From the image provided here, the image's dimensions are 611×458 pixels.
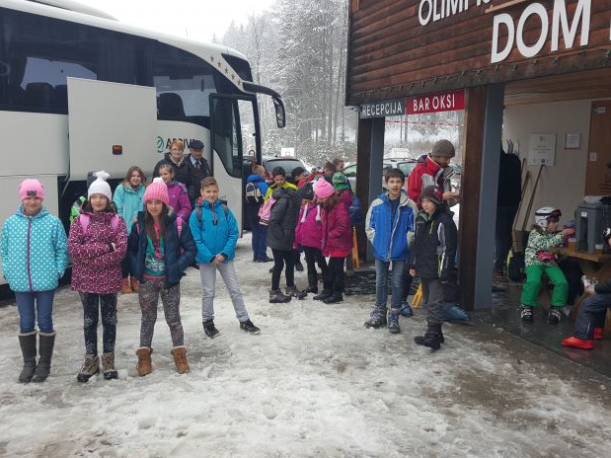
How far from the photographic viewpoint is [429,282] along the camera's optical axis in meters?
6.52

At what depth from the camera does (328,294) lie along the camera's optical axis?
8.38 m

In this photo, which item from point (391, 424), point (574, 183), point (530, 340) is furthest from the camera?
point (574, 183)

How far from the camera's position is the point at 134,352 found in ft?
20.1

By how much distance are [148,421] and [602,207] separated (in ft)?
18.6

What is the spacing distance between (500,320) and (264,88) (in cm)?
682

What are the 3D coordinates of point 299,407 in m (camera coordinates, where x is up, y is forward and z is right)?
(-1.43, 4.88, -0.05)

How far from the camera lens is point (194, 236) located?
6323 millimetres

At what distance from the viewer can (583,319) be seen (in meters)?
6.42

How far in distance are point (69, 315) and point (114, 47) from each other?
13.4 feet

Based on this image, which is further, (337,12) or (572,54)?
(337,12)

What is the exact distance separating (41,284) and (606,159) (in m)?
9.12

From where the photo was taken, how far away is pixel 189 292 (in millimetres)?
8801

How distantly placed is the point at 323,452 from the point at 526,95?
8.25 metres

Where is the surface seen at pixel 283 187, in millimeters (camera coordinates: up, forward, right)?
(589, 8541, -311)

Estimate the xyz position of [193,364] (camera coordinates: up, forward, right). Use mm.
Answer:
(-1308, 5818, -1078)

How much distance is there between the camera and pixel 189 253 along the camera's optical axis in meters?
5.68

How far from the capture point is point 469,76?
296 inches

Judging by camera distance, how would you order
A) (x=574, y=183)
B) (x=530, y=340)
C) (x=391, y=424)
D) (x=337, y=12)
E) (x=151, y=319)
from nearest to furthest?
(x=391, y=424) → (x=151, y=319) → (x=530, y=340) → (x=574, y=183) → (x=337, y=12)

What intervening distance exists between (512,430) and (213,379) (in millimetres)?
2517

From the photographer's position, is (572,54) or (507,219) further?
(507,219)

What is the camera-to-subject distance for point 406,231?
6.90 m

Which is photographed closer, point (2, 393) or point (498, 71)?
point (2, 393)
